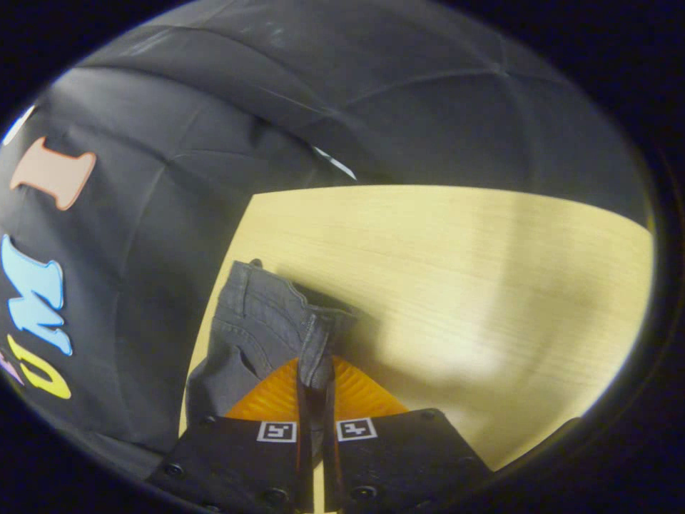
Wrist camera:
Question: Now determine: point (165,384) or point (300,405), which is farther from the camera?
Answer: point (165,384)

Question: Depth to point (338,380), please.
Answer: 10.9 cm

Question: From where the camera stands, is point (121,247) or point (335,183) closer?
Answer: point (121,247)

